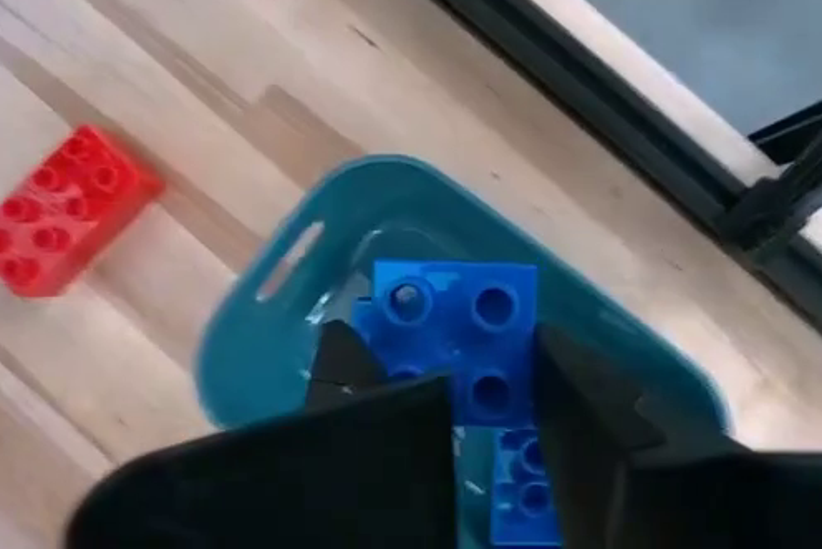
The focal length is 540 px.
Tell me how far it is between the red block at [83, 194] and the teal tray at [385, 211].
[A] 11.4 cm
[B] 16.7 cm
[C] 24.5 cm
A
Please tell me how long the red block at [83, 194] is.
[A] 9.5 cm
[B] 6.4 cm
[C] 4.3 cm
B
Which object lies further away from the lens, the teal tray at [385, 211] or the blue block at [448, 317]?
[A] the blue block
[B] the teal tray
B
